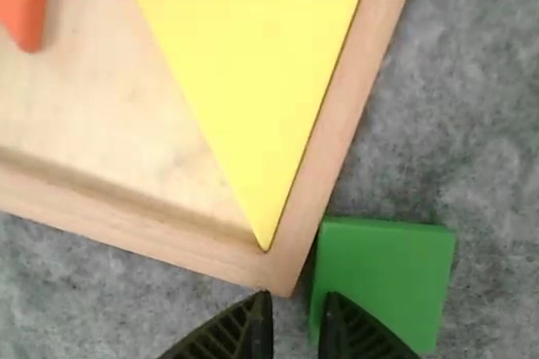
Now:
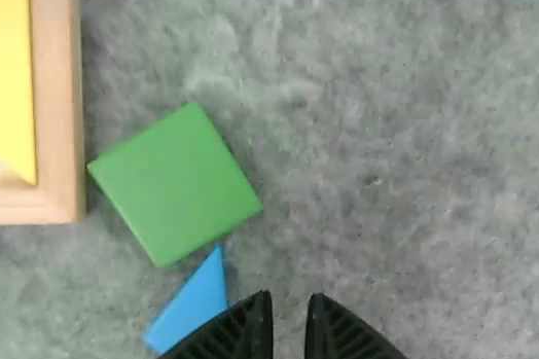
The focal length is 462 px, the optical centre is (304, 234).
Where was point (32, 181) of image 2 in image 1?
[265, 248]
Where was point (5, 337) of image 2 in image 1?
out of view
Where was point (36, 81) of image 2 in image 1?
[305, 151]
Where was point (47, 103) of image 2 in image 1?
[308, 176]
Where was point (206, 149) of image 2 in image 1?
[441, 269]
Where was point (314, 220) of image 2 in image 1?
[502, 356]
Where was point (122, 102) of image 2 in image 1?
[368, 184]
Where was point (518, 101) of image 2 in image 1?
out of view
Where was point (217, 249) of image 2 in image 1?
out of view
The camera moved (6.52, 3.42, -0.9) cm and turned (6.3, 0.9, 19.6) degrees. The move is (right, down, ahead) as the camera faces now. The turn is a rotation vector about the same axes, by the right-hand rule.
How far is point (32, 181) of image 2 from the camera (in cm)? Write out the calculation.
Match in image 1: (265, 248)
Lens distortion: small
Without the rotation = (265, 248) rotated by (-6.3, -0.9, -19.6) degrees = (273, 312)
Disparity in x = 273 − 32 = 241 px
Pixels from centre = 273 − 304 = -31 px
Depth = (focal length × move right − pixels from centre × move ahead) ÷ disparity = (462 × 6.52 − (-31) × (-0.9)) ÷ 241 = (3012.24 − 27.9) ÷ 241 = 2984.34 ÷ 241 = 12.4 cm
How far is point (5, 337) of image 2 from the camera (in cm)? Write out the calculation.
Match in image 1: out of view, so can't triangulate
Depth ≈ 13.6 cm
